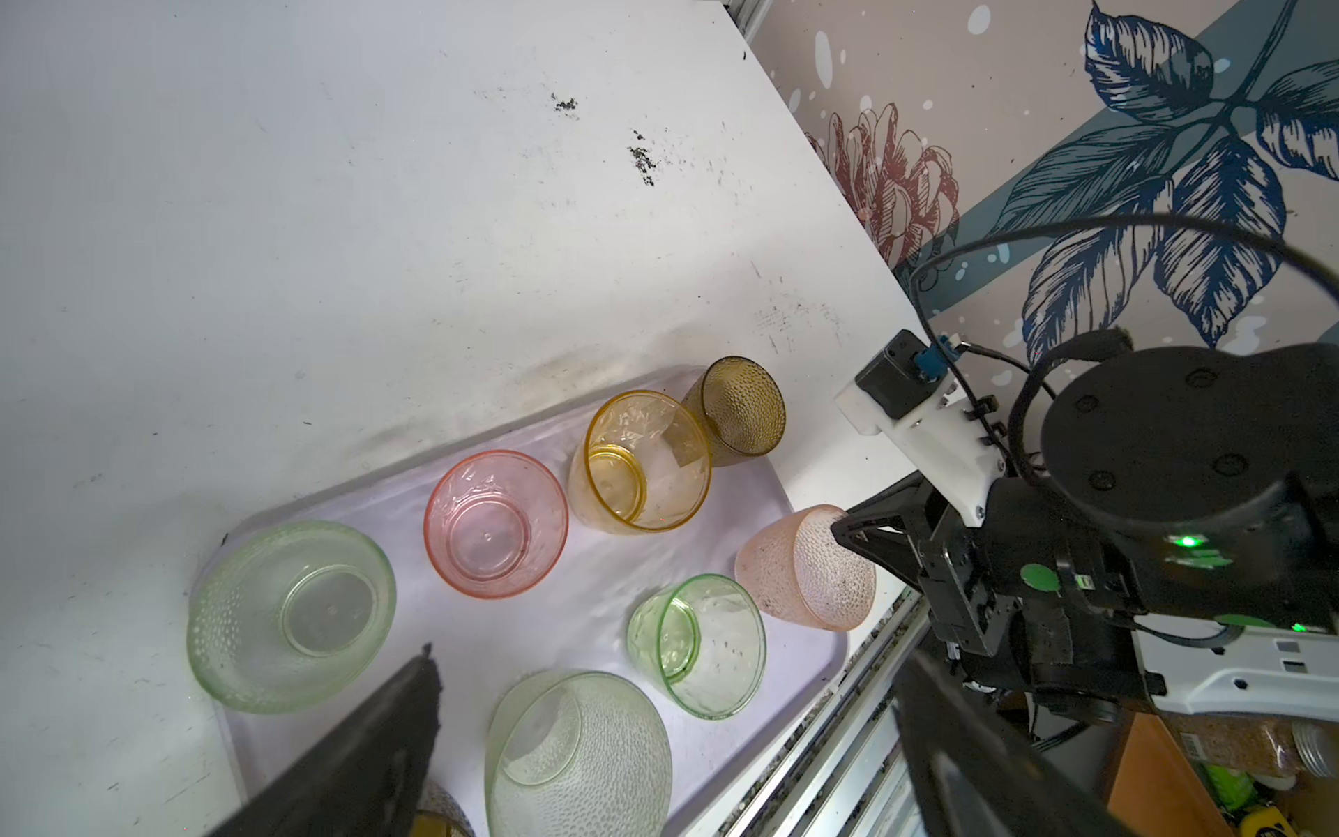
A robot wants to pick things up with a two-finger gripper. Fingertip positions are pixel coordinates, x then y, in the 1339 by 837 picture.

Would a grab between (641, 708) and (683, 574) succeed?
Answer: Yes

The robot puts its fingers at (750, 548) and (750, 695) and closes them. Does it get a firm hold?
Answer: No

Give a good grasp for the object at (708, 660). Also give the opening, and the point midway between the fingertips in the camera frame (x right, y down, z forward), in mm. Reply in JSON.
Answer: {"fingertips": [[656, 715], [669, 569]], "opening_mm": 90, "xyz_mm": [-3, 156, 341]}

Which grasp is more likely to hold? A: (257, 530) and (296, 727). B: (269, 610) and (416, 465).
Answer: A

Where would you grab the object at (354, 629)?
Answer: [[294, 720], [342, 516]]

